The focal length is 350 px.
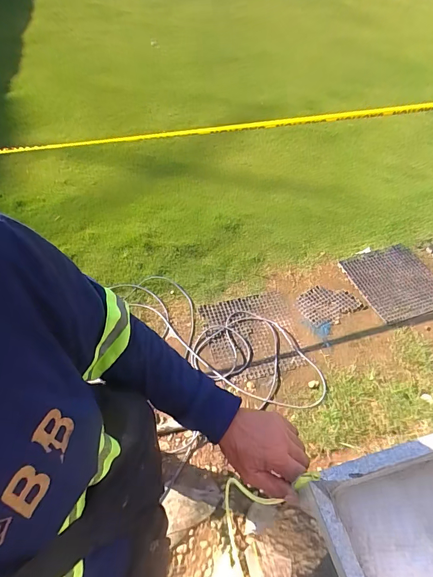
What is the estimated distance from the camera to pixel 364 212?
8.155 feet

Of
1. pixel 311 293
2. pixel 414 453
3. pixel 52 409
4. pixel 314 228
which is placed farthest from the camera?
pixel 314 228

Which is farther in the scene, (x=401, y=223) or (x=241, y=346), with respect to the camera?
(x=401, y=223)

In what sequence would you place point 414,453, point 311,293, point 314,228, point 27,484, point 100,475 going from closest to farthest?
point 27,484 < point 100,475 < point 414,453 < point 311,293 < point 314,228

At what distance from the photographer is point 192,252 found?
2173mm

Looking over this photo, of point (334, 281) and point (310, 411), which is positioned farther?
point (334, 281)

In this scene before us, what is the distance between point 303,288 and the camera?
78.72 inches

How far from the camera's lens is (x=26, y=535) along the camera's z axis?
23.7 cm

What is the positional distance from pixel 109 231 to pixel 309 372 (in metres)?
1.476

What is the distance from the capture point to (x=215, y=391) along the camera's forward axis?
1.644 ft

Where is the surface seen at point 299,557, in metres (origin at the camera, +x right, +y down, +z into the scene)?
(0.276, 0.893, 1.164)

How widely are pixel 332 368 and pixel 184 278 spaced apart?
3.075ft

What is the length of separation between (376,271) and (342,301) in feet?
1.171

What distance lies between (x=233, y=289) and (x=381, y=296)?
2.791ft

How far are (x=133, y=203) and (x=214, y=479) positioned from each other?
180.0 centimetres

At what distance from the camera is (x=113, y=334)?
1.456ft

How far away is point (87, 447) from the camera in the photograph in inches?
11.18

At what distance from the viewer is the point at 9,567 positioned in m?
0.232

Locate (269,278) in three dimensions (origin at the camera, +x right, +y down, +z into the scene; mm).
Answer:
(312, -61, 2064)

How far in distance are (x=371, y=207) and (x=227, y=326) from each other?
4.871 feet

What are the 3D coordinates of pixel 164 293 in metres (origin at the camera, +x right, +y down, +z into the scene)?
(-0.292, 0.030, 1.982)

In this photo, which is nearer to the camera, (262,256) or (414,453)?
(414,453)

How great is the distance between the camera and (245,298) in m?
1.966
